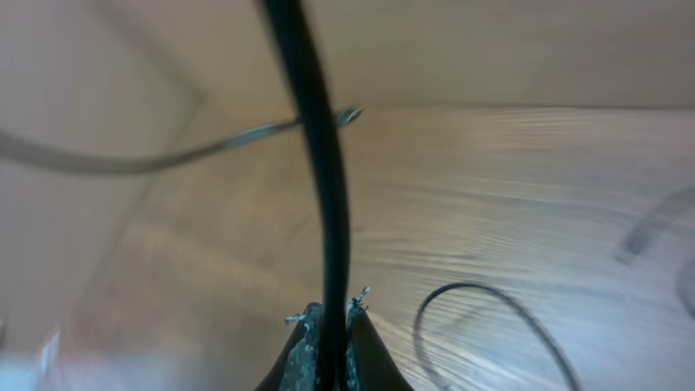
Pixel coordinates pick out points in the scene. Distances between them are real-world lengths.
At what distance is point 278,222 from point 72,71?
1.884ft

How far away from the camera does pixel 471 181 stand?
53.8 cm

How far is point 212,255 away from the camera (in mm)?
720

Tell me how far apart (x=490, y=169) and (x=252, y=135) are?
21.71 inches

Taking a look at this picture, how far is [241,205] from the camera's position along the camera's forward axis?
2.454ft

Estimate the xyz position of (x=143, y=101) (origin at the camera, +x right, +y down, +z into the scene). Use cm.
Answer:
(-51.4, -23.6, 89.7)

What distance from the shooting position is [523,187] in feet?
1.634

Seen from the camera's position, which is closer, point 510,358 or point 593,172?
point 510,358

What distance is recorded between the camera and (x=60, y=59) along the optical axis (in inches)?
29.24

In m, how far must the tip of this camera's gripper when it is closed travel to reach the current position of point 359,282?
0.462

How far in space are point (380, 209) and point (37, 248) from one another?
0.763 meters

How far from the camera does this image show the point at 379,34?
0.539m

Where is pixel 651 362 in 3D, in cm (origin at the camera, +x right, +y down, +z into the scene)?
(31.4, 17.3, 35.9)

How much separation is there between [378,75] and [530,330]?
45.7 centimetres

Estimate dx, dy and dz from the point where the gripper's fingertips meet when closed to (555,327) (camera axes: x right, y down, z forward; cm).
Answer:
(24.6, 12.1, 31.3)

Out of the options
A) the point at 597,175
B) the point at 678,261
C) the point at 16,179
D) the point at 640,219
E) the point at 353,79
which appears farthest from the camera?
the point at 16,179

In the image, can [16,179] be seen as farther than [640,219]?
Yes

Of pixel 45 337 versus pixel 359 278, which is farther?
pixel 45 337

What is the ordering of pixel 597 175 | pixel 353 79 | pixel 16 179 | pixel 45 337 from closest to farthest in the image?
pixel 597 175, pixel 353 79, pixel 16 179, pixel 45 337

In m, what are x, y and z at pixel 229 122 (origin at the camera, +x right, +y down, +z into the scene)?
(-0.299, -0.186, 0.916)

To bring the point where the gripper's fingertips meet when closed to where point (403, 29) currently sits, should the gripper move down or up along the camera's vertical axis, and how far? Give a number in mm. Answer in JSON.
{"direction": "up", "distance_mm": 274}

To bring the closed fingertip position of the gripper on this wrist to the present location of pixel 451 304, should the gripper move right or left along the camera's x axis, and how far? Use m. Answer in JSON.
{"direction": "right", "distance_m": 0.143}

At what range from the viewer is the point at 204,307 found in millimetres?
667

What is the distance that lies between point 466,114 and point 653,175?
0.265 metres

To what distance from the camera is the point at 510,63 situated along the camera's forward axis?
495 mm

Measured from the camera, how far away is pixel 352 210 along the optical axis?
61.2cm

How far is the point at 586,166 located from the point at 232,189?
0.657m
